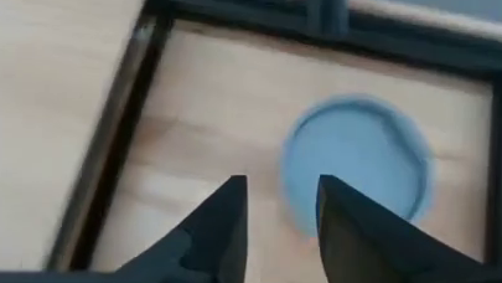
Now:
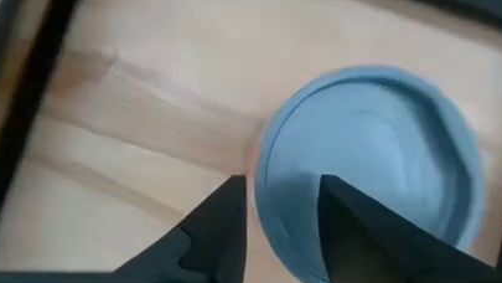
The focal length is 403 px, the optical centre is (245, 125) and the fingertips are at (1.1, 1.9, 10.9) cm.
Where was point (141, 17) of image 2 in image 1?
[194, 91]
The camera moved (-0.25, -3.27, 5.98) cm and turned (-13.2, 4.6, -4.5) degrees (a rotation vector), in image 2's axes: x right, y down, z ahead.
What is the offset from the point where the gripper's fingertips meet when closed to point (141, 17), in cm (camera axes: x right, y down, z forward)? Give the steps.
In image 1: (194, 91)
Lens distortion: small
Without the rotation = (194, 91) rotated by (13.2, -4.6, 4.5) degrees = (164, -13)
Parallax in y = -13 - 17 = -30 px
Pixels from centre = -13 - 125 = -138 px
Depth = (focal length · move down - pixels from centre · move ahead) / parallax = (403 · (-3.27) - (-138) · 5.98) / (-30) = (-1317.81 - (-825.24)) / (-30) = -492.57 / (-30) = 16.4 cm
Right of the camera = (x - centre x) · depth / focal length = (141 - 245) · 16.4 / 403 = -4.2 cm
Down from the camera = (y - centre y) · depth / focal length = (17 - 125) · 16.4 / 403 = -4.4 cm
From the fingertips = (right, down, depth) - fingertips = (-4.2, -4.4, 16.4) - (1.1, 1.9, 10.9) = (-5.3, -6.3, 5.5) cm
Between the fingers? no
